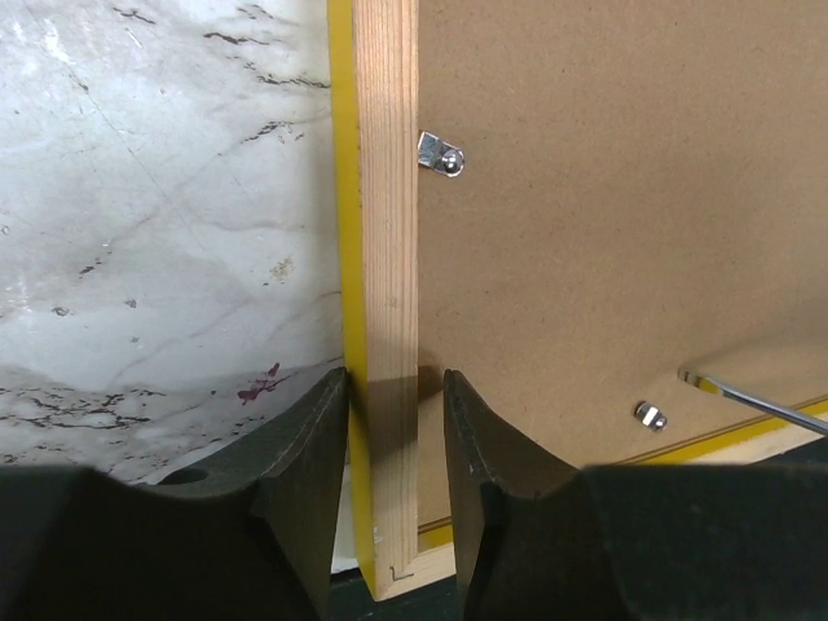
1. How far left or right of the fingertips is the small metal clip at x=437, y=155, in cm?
1.2cm to the right
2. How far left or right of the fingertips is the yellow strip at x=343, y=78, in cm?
1.1cm to the left
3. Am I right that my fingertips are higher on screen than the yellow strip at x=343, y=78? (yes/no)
No
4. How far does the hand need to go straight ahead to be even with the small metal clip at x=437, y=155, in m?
0.038m
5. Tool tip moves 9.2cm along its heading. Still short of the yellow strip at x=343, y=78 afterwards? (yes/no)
No
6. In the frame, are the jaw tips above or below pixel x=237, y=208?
Below
